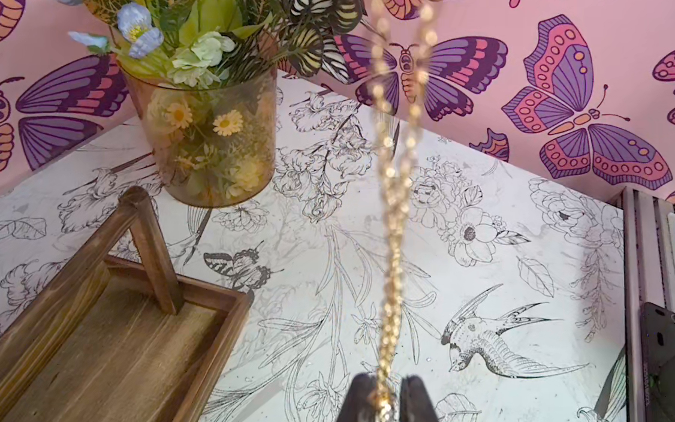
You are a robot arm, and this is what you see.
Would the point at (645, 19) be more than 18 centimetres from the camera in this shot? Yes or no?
Yes

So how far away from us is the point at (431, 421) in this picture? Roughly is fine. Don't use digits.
Eight centimetres

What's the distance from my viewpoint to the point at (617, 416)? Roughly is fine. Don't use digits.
Thirty-eight centimetres

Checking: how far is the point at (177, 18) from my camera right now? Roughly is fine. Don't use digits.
Forty-one centimetres

